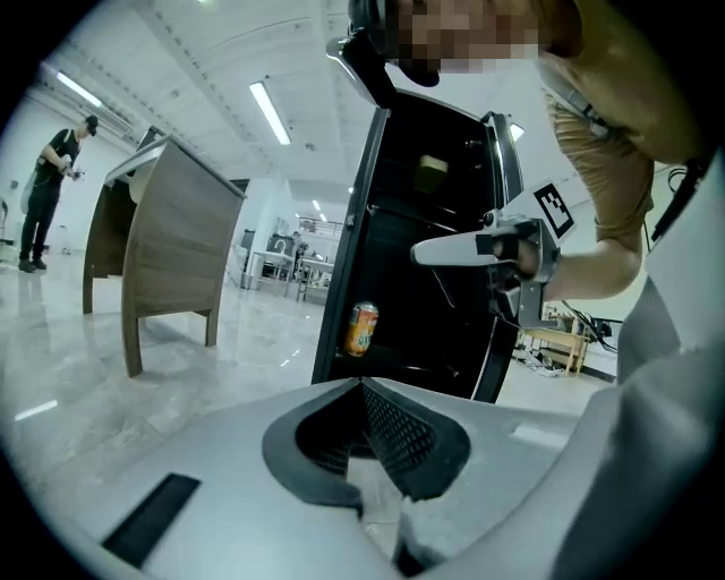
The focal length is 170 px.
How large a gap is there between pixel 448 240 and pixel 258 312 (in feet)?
6.065

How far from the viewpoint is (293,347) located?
3.209 feet

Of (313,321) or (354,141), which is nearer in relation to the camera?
(313,321)

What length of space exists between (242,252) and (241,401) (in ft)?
11.352

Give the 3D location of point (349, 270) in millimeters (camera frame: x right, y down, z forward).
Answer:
(-23, -39, 317)

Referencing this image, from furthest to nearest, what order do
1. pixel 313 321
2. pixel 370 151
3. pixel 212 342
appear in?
1. pixel 313 321
2. pixel 212 342
3. pixel 370 151

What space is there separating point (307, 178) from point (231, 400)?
4.471 meters

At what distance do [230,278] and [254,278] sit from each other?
1.511 ft

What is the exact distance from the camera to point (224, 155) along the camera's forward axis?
2602 millimetres

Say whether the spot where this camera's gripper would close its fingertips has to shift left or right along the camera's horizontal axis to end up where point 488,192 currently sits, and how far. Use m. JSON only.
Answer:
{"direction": "right", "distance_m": 0.343}

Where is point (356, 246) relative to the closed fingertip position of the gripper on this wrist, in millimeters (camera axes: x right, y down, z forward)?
(-18, -138, 207)

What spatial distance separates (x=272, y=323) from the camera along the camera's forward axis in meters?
1.342

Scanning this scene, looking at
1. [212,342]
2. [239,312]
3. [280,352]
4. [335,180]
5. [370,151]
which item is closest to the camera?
[370,151]

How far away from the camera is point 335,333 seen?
31.9 centimetres

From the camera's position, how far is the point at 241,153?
257.5 cm

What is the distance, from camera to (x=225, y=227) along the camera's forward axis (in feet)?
2.017

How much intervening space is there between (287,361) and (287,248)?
3211 millimetres

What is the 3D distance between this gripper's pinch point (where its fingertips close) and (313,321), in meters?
1.775

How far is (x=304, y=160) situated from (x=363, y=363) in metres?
4.016

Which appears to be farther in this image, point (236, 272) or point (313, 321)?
point (236, 272)

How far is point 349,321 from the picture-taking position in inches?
15.00

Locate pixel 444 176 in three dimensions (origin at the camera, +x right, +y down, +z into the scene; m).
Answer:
(0.291, -0.404, 0.499)

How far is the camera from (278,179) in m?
3.213

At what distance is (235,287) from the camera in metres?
2.906

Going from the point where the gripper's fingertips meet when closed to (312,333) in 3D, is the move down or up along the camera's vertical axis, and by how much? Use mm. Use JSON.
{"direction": "down", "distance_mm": 298}

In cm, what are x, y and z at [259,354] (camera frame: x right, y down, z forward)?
(-51.7, 32.2, 76.3)
